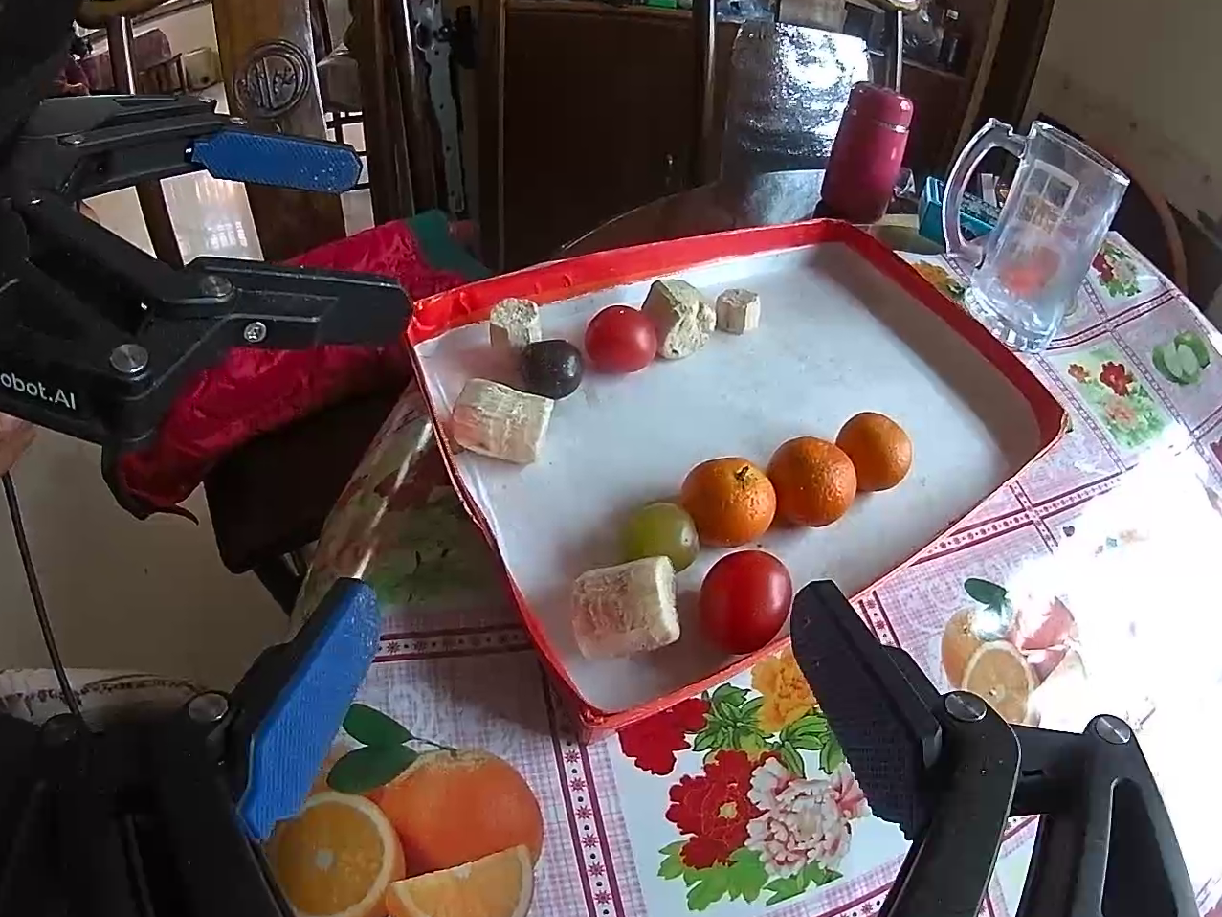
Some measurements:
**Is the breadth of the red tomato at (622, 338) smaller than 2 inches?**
yes

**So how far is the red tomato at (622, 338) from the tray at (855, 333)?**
6.0 inches

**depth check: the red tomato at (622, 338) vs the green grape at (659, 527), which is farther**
the red tomato

